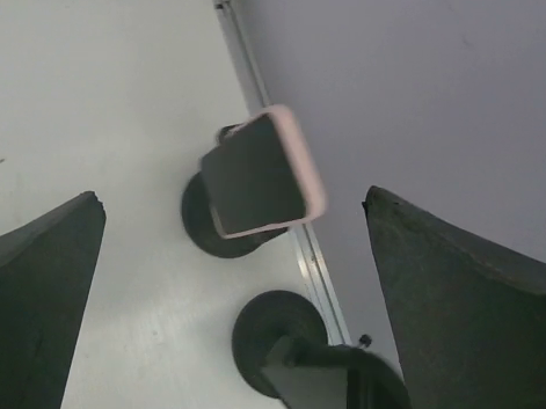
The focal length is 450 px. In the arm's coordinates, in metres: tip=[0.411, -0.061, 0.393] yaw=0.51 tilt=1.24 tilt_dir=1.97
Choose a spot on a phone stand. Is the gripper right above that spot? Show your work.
Phone stand: at (196, 228)
Going straight down, the gripper lands at: (135, 269)
Offset right in the picture ≈ 0.065 m
Offset up in the picture ≈ 0.046 m
Picture right, in the arm's axes = (cos(yaw), sin(yaw)) = (cos(0.51), sin(0.51)) = (0.873, 0.488)
Picture up, in the arm's axes = (-sin(yaw), cos(yaw)) = (-0.488, 0.873)
Move = offset right × picture right + offset up × picture up = 0.065 × (0.873, 0.488) + 0.046 × (-0.488, 0.873) = (0.034, 0.072) m
New position = tip + move = (0.411, -0.061) + (0.034, 0.072) = (0.445, 0.011) m
Length of the move = √(0.034² + 0.072²) = 0.080 m
Lined up (within 0.02 m)? 0.080 ≥ 0.02, so no
